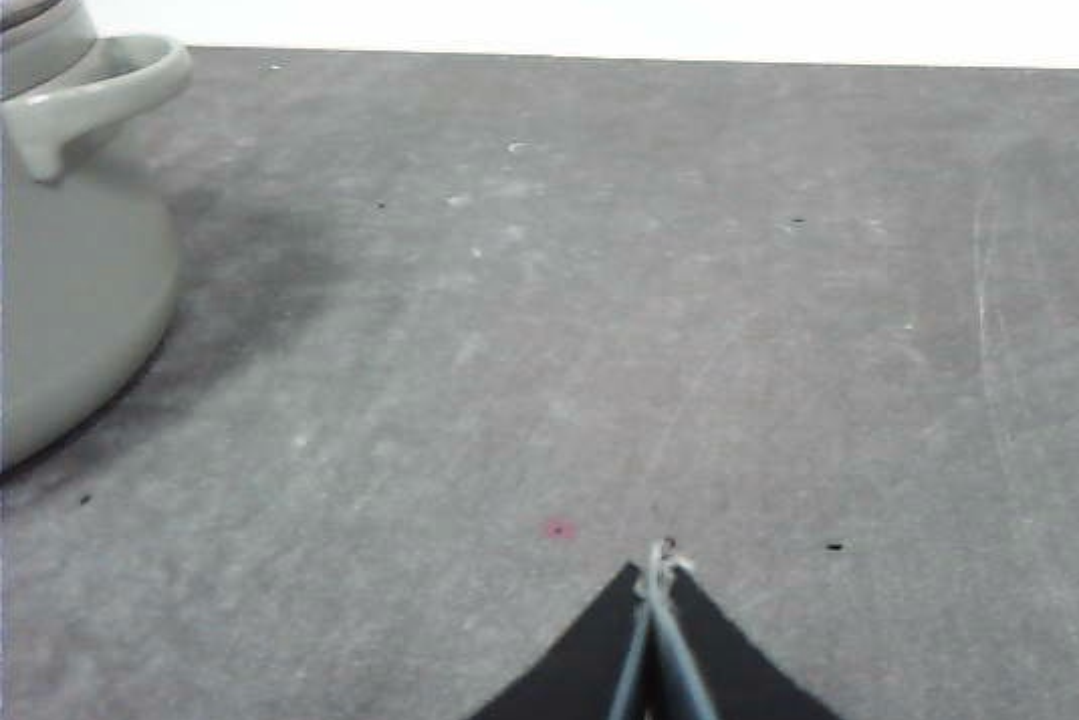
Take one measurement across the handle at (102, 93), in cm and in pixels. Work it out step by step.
Physical size ≈ 6.3 cm
Opposite edges: (16, 149), (179, 44)
Apparent size = sqrt((179 - 16)^2 + (149 - 44)^2) = 194 px
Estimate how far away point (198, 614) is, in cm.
26.2
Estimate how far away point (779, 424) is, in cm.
33.6
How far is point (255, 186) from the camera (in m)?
0.498
